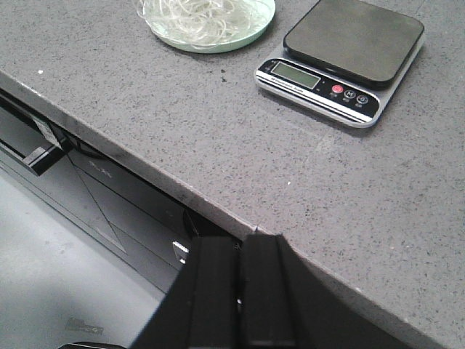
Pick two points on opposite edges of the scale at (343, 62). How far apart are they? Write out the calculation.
Real size ≈ 14.1 cm
Edges: (289, 31), (400, 81)
Apparent size = √((400 − 289)² + (81 − 31)²) = 122 px
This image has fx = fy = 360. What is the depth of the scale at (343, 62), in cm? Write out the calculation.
Distance from the camera = focal length × real size ÷ apparent size = 360 × 14.1 ÷ 122 = 41.6 cm
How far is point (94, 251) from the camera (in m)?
1.263
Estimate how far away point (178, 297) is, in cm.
8.2
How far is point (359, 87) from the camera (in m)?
0.400
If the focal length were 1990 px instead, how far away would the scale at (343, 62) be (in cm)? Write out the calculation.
Distance from the camera = focal length × real size ÷ apparent size = 1990 × 14.1 ÷ 122 = 230.0 cm
